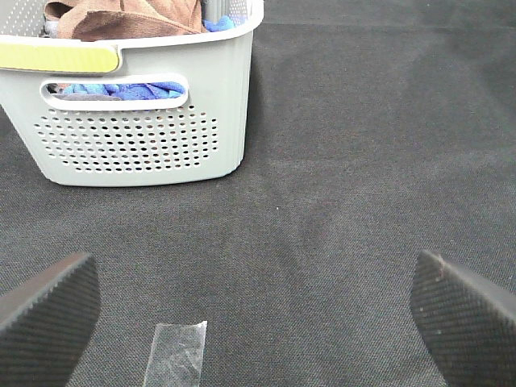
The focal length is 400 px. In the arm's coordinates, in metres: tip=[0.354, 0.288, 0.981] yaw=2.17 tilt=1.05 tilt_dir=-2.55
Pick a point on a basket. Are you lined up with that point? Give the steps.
Basket: pixel (144, 138)
Where the gripper would land if it went straight down: below the image
Offset right in the image ≈ -0.102 m
Offset up in the image ≈ 0.222 m
Image right, in the arm's axes = (cos(yaw), sin(yaw)) = (cos(2.17), sin(2.17)) = (-0.564, 0.826)
Image up, in the arm's axes = (-sin(yaw), cos(yaw)) = (-0.826, -0.564)
Move = offset right × image right + offset up × image up = -0.102 × (-0.564, 0.826) + 0.222 × (-0.826, -0.564) = (-0.126, -0.209) m
New position = tip + move = (0.354, 0.288) + (-0.126, -0.209) = (0.228, 0.079) m
Length of the move = √((-0.126)² + (-0.209)²) = 0.244 m
Lined up (within 0.02 m)? 0.244 ≥ 0.02, so no
